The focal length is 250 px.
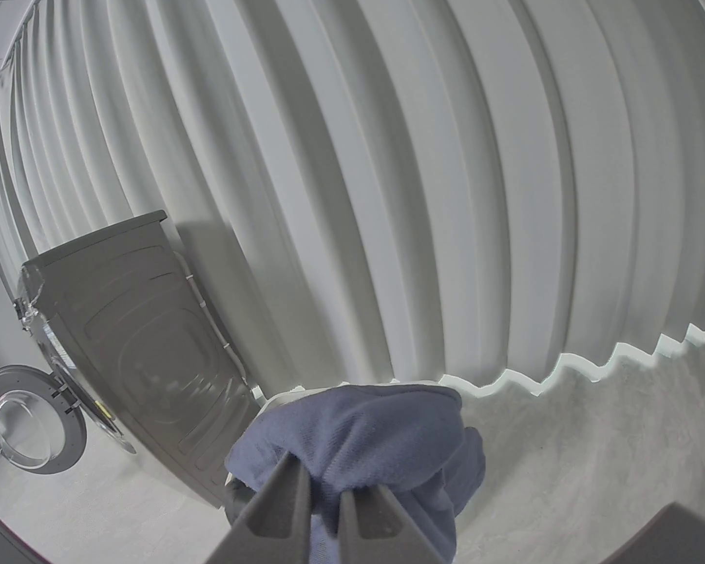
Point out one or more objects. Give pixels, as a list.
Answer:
- navy blue garment [366, 437]

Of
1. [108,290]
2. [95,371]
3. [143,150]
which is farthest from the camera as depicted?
[143,150]

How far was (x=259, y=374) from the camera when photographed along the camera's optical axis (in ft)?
3.020

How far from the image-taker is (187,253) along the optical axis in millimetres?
728

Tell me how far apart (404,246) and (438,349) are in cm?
36.3

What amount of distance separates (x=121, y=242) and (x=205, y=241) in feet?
0.983

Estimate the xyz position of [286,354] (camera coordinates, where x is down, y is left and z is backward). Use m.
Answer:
(0.262, 0.238, -0.870)

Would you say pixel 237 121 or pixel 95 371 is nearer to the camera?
pixel 95 371

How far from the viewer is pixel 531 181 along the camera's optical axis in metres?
0.542

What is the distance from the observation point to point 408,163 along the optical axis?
23.49 inches

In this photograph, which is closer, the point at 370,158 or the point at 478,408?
the point at 370,158

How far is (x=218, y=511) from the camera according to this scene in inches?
20.70

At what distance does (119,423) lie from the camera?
0.375 metres

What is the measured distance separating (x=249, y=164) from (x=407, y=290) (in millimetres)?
574

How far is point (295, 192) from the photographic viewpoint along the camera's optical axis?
2.114ft

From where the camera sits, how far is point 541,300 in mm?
650

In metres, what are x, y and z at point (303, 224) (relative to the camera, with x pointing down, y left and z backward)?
(-0.159, 0.133, -0.684)

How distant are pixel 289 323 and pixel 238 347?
0.818 ft
